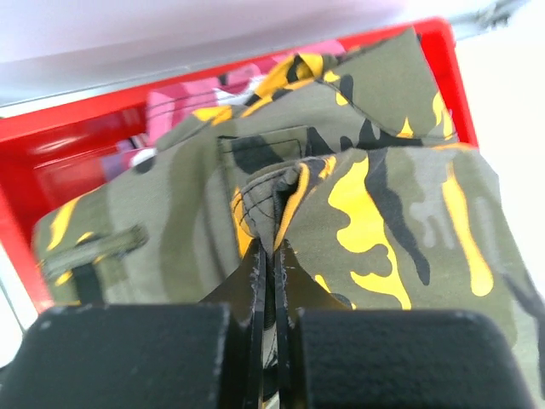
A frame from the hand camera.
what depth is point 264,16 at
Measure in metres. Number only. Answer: 0.309
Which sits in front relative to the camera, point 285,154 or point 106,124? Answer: point 285,154
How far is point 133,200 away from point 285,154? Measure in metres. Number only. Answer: 0.092
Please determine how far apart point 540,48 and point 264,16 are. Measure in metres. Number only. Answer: 0.500
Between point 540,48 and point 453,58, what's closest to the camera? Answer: point 453,58
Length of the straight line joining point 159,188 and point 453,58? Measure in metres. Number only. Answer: 0.337
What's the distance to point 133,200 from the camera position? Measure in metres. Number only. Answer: 0.184
